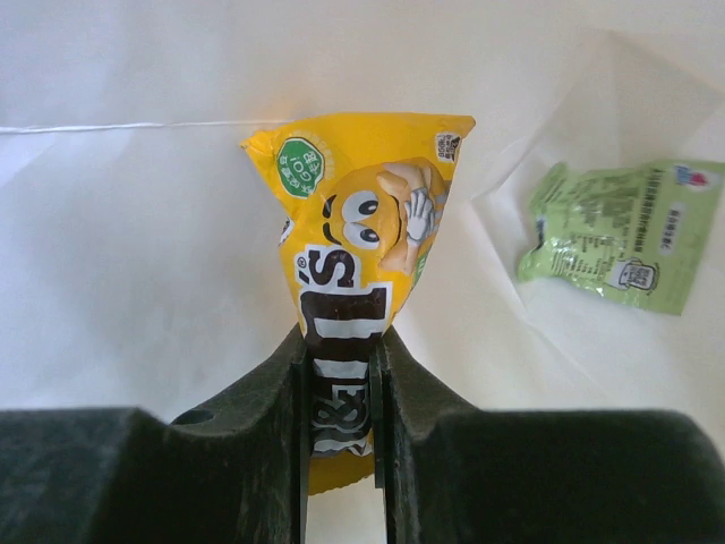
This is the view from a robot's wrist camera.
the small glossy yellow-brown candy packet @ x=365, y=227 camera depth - 112 mm
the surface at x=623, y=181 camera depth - 314 mm
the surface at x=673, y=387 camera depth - 270 mm
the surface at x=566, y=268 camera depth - 296 mm
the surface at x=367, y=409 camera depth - 126 mm
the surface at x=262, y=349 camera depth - 293 mm
